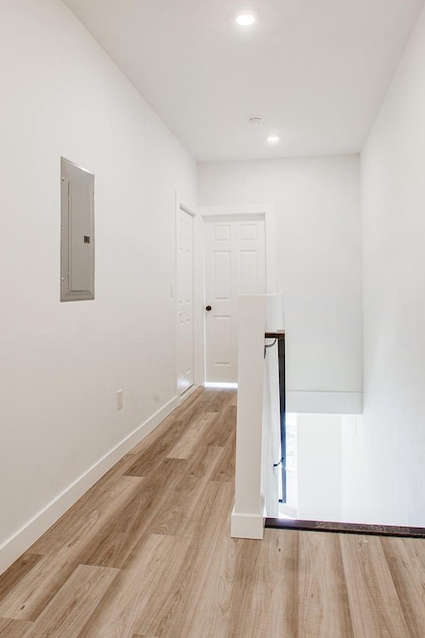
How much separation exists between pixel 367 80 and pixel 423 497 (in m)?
2.79

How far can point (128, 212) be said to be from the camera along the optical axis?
10.8 ft

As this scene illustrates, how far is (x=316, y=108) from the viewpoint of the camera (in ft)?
12.7

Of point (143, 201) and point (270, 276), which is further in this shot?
point (270, 276)

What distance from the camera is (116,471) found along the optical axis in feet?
9.68

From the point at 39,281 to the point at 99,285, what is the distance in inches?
25.7

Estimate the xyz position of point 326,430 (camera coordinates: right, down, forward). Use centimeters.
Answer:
(144, 138, 608)

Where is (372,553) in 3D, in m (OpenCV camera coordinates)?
(0.63, 0.92, 1.94)

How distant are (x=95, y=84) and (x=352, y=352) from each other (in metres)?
3.87

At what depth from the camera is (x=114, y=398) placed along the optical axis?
3.07 metres

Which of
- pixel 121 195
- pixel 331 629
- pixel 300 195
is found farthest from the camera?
pixel 300 195

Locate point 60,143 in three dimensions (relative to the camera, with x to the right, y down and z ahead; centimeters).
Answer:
(-76, -88, 235)

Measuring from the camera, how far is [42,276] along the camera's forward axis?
2220 mm

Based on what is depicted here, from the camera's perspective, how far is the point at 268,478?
2.60 m

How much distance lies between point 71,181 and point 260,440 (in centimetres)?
160

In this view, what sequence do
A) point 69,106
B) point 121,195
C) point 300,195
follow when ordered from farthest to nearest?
point 300,195, point 121,195, point 69,106

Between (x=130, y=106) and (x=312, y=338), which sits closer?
(x=130, y=106)

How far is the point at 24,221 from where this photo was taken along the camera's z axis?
2066mm

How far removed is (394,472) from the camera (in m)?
3.47

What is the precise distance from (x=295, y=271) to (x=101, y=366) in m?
3.09

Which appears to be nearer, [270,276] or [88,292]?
[88,292]

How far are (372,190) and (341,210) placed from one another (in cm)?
89

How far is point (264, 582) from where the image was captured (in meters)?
1.78
